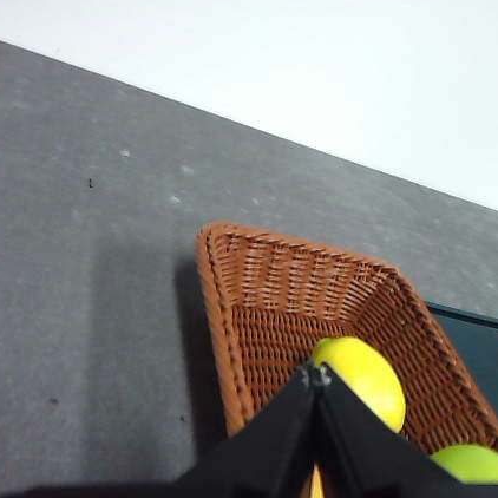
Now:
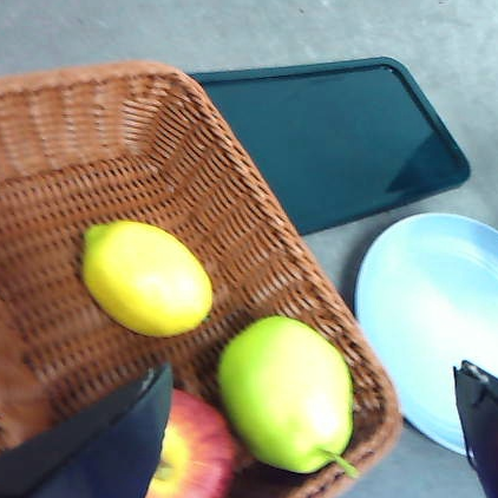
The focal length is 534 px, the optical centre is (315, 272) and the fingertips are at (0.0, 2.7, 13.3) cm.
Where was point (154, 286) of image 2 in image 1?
[366, 388]
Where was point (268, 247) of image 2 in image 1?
[453, 403]
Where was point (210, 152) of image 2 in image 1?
[410, 326]
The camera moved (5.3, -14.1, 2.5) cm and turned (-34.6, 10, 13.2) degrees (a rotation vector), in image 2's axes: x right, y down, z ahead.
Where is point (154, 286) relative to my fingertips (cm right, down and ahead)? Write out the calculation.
Match in image 1: (366, 388)
Lens distortion: small
With the camera's turn undone = (366, 388) rotated by (34.6, -10, -13.2) degrees = (257, 50)
Shift in y = 50 - 286 = -236 px
Pixels from centre = 50 - 272 = -222 px
Depth = (focal length * move down - pixels from centre * move ahead) / shift = (534 * (-14.1) - (-222) * 2.5) / (-236) = (-7529.4 - (-555)) / (-236) = -6974.4 / (-236) = 29.6 cm
Right of the camera = (x - centre x) * depth / focal length = (154 - 315) * 29.6 / 534 = -8.9 cm
Down from the camera = (y - centre y) * depth / focal length = (286 - 272) * 29.6 / 534 = 0.8 cm
From the fingertips = (right, down, depth) - fingertips = (-8.9, 0.8, 29.6) - (0.0, 2.7, 13.3) = (-8.9, -1.9, 16.3) cm
Is that point where the fingertips would close? no
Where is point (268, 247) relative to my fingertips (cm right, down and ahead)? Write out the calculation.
Match in image 1: (453, 403)
Lens distortion: small
With the camera's turn undone = (453, 403) rotated by (34.6, -10, -13.2) degrees = (347, 46)
Shift in y = 46 - 247 = -201 px
Pixels from centre = 46 - 272 = -226 px
Depth = (focal length * move down - pixels from centre * move ahead) / shift = (534 * (-14.1) - (-226) * 2.5) / (-201) = (-7529.4 - (-565)) / (-201) = -6964.4 / (-201) = 34.6 cm
Right of the camera = (x - centre x) * depth / focal length = (268 - 315) * 34.6 / 534 = -3.0 cm
Down from the camera = (y - centre y) * depth / focal length = (247 - 272) * 34.6 / 534 = -1.6 cm
From the fingertips = (right, down, depth) - fingertips = (-3.0, -1.6, 34.6) - (0.0, 2.7, 13.3) = (-3.0, -4.3, 21.3) cm
Is that point where the fingertips would close? no
